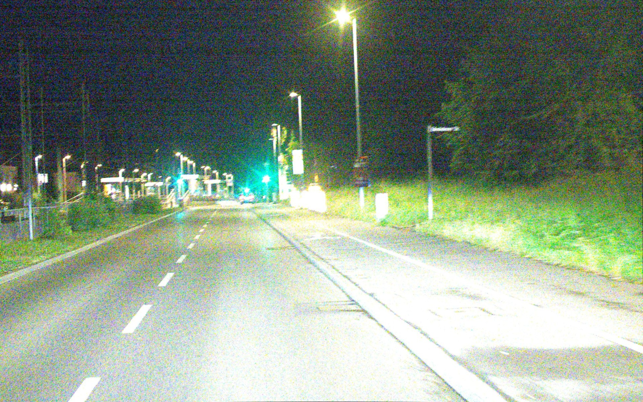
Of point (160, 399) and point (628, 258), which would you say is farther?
point (628, 258)

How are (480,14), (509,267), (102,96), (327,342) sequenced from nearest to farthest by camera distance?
1. (327,342)
2. (509,267)
3. (102,96)
4. (480,14)

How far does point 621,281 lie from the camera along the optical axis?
15.3m

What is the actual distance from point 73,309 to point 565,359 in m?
8.62

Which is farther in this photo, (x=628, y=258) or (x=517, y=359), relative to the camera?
(x=628, y=258)

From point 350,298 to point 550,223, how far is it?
8456mm

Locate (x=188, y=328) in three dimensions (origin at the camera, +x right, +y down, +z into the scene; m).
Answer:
(-1.53, 1.53, 13.35)

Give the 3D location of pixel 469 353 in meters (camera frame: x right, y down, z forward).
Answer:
(1.30, 1.35, 9.92)

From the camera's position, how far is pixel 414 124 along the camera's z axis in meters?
76.1

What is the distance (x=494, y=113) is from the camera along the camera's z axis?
43.1 m

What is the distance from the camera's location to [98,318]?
581 inches

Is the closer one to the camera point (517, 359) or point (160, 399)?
point (160, 399)

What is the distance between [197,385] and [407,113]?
226 ft

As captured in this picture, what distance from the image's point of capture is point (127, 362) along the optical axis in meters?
10.6

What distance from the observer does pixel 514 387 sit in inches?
330

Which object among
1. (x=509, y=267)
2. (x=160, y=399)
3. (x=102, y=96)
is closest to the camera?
(x=160, y=399)

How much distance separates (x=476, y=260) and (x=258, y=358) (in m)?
10.9

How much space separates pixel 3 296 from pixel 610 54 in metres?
25.1

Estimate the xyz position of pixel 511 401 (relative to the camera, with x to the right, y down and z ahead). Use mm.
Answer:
(1312, 1387, 7827)

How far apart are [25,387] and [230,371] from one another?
1739 millimetres

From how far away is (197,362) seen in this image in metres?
10.6

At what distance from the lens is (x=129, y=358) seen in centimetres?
1098

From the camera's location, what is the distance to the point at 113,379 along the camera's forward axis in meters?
9.73
